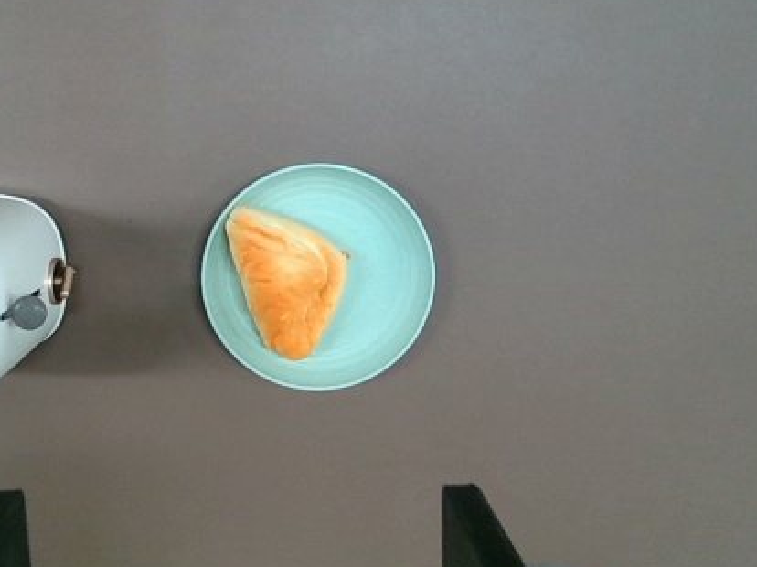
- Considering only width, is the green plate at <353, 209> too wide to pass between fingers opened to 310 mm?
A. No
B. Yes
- A
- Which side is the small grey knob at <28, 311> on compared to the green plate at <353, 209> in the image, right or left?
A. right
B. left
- B
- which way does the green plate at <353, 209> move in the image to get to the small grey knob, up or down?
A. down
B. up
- A
